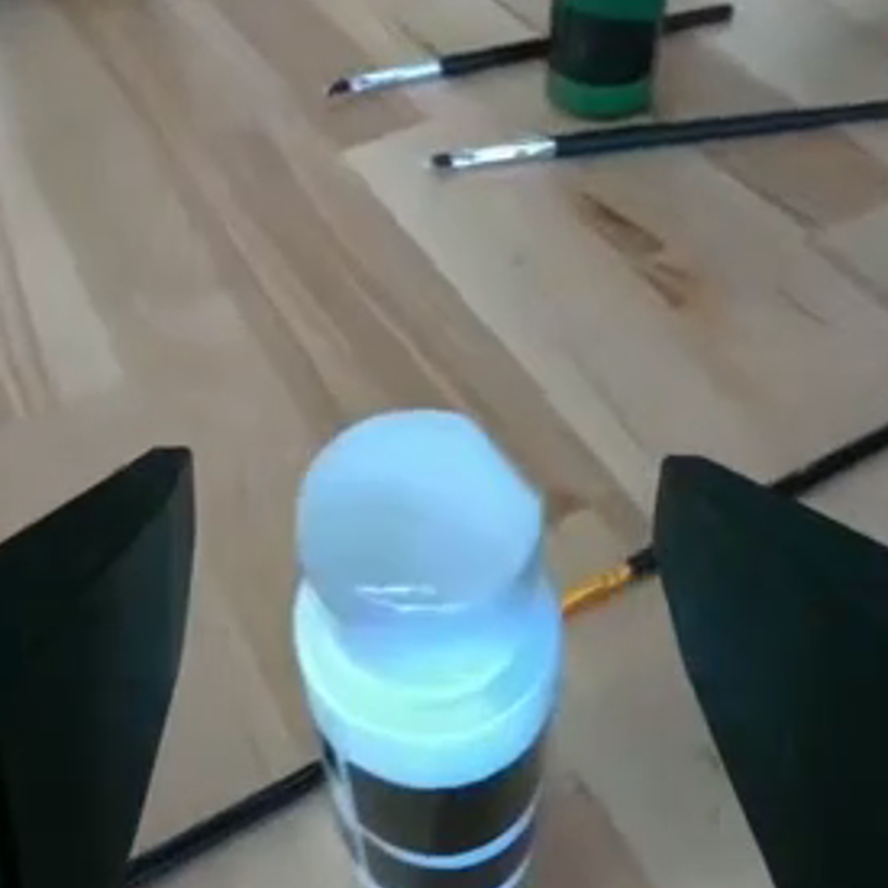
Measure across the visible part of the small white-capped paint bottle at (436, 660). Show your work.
Actual size ≈ 3.2 cm
Edges: (298, 660), (560, 660)
Apparent size = 560 − 298 = 262 px
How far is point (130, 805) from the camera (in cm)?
8.5
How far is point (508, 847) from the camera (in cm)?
15.3
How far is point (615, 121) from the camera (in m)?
0.32
